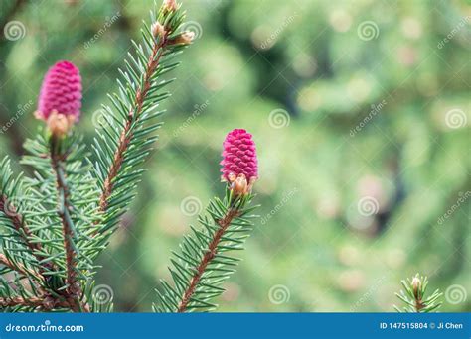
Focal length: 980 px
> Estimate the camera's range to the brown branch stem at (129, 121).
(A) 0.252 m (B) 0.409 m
B
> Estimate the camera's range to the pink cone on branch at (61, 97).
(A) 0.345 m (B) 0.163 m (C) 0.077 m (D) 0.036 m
A
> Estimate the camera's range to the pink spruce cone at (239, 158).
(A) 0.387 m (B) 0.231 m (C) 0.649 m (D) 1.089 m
A
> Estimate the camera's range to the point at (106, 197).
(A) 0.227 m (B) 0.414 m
B
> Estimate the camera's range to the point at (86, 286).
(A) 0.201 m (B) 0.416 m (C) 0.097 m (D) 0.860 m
B
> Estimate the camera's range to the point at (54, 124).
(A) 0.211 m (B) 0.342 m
B
